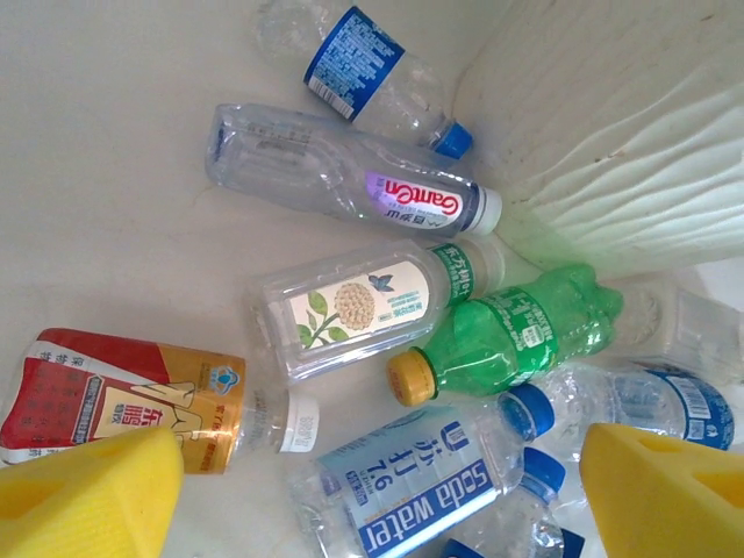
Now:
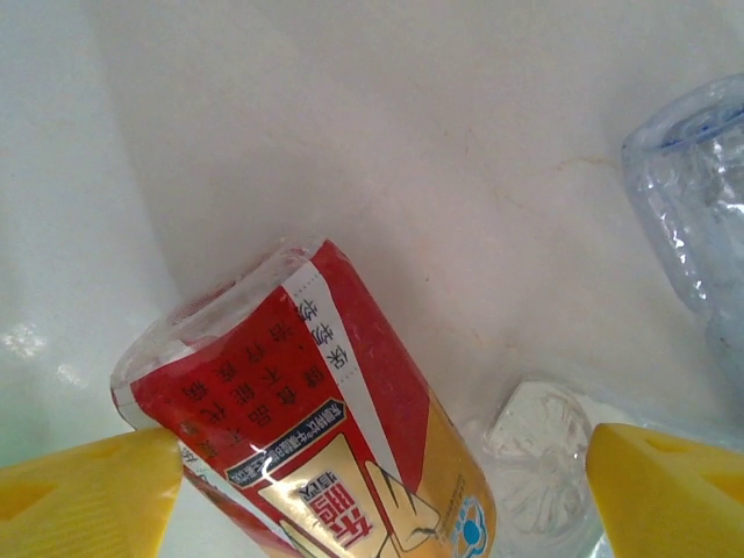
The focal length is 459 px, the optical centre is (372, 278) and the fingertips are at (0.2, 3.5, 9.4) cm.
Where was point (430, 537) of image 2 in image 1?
[195, 393]
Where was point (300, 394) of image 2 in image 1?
[73, 387]
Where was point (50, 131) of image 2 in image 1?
out of view
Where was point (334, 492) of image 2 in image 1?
[128, 410]
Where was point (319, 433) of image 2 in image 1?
[96, 394]
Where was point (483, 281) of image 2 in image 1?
[201, 279]
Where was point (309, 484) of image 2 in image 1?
[113, 415]
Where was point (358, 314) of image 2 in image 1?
[74, 341]
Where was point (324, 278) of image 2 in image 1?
[47, 340]
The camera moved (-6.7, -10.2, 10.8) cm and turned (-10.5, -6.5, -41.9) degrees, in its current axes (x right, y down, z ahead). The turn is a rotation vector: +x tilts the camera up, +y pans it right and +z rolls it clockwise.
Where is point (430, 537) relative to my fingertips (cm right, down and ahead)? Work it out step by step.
Same point in image 1: (195, 393)
Lens distortion: small
With the camera's turn undone = (195, 393) rotated by (10.5, 6.5, 41.9) degrees = (248, 189)
Shift in y = 189 - 537 = -348 px
Pixels from centre = 189 - 278 = -89 px
Depth = (focal length × move down - pixels from centre × move ahead) / shift = (459 × (-10.2) - (-89) × 10.8) / (-348) = (-4681.8 - (-961.2)) / (-348) = -3720.6 / (-348) = 10.7 cm
Right of the camera = (x - centre x) × depth / focal length = (430 - 372) × 10.7 / 459 = 1.4 cm
Down from the camera = (y - centre y) × depth / focal length = (537 - 278) × 10.7 / 459 = 6.0 cm
From the fingertips = (right, down, depth) - fingertips = (1.4, 6.0, 10.7) - (0.2, 3.5, 9.4) = (1.2, 2.5, 1.3) cm
Between the fingers? no
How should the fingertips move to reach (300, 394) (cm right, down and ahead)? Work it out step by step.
Same point in image 1: (73, 387)
Lens distortion: small
With the camera's turn undone = (73, 387) rotated by (10.5, 6.5, 41.9) degrees = (167, 107)
Shift in y = 107 - 394 = -287 px
Pixels from centre = 107 - 278 = -171 px
Depth = (focal length × move down - pixels from centre × move ahead) / shift = (459 × (-10.2) - (-171) × 10.8) / (-287) = (-4681.8 - (-1846.8)) / (-287) = -2835 / (-287) = 9.9 cm
Right of the camera = (x - centre x) × depth / focal length = (300 - 372) × 9.9 / 459 = -1.6 cm
Down from the camera = (y - centre y) × depth / focal length = (394 - 278) × 9.9 / 459 = 2.5 cm
From the fingertips = (right, down, depth) - fingertips = (-1.6, 2.5, 9.9) - (0.2, 3.5, 9.4) = (-1.8, -1.0, 0.5) cm
Between the fingers? maybe
